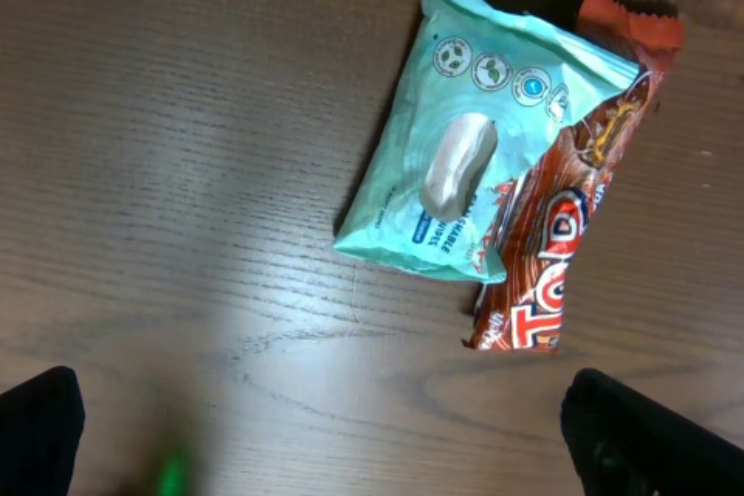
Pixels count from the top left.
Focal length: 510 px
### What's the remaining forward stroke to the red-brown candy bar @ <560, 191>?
4.9 inches

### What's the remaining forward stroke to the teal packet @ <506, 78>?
4.4 inches

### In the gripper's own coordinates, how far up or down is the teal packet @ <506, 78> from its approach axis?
up by 1.5 inches

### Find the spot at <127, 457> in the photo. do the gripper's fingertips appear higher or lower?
higher

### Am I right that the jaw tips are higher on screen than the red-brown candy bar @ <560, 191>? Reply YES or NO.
NO

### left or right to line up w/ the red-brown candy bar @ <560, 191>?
right

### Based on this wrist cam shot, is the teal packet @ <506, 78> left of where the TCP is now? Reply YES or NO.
NO

